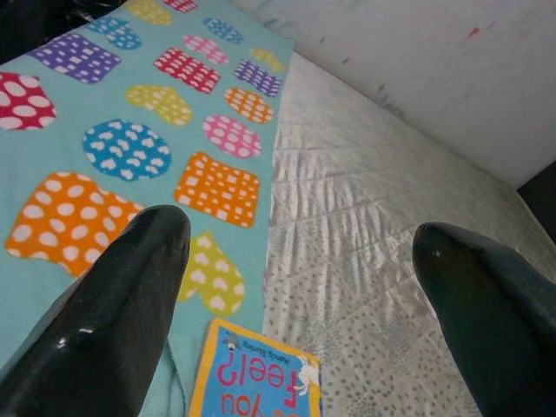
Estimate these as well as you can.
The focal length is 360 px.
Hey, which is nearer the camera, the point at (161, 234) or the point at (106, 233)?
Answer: The point at (161, 234).
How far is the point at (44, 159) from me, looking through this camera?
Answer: 0.464 meters.
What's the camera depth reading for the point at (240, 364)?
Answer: 0.412 meters.
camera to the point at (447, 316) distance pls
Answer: 0.085 meters.
